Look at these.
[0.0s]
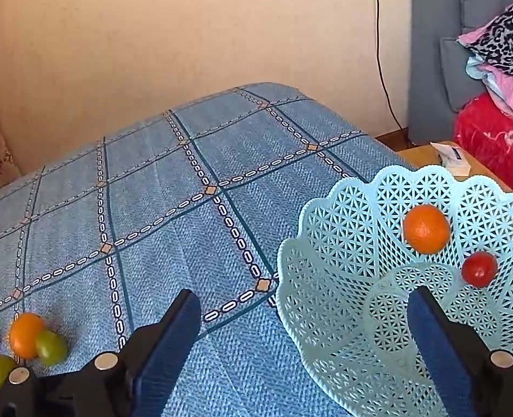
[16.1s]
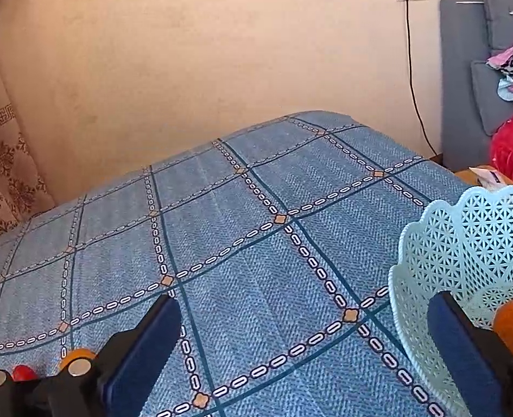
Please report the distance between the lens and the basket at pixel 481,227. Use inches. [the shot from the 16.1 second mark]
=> 8.8 in.
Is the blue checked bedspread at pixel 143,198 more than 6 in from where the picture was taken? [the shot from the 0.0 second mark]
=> Yep.
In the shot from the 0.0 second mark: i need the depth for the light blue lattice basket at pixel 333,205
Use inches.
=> 9.0 in.
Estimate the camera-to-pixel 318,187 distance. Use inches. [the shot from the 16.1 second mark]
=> I'd estimate 14.4 in.
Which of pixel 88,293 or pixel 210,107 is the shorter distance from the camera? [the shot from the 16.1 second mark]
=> pixel 88,293
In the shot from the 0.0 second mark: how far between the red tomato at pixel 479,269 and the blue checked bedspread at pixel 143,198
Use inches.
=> 13.5 in or so.
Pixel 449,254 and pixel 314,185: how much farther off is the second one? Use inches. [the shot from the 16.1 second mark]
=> Close to 5.9 in.
